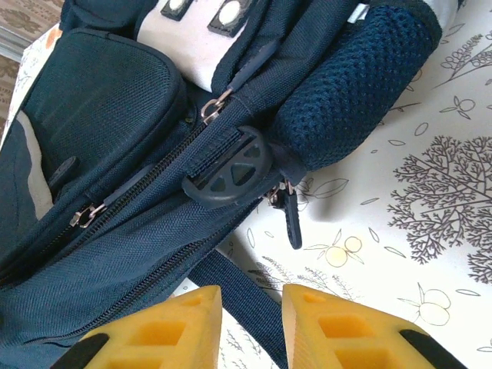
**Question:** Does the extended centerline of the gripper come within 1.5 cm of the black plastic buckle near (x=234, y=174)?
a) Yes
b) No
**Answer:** b

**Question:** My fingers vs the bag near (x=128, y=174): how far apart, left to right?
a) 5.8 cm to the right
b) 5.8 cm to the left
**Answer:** b

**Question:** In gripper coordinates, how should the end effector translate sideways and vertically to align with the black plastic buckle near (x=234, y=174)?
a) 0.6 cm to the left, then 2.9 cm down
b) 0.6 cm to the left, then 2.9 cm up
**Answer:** b

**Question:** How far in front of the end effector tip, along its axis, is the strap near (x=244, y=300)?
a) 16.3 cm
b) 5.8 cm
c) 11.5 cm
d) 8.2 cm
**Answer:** b

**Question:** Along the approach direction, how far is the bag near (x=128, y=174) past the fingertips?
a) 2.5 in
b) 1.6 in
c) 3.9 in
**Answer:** a

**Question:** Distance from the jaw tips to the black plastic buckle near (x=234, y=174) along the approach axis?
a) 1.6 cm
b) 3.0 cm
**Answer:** b

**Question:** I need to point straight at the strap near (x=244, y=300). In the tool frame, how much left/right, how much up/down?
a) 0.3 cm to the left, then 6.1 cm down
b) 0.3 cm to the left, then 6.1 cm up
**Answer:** a

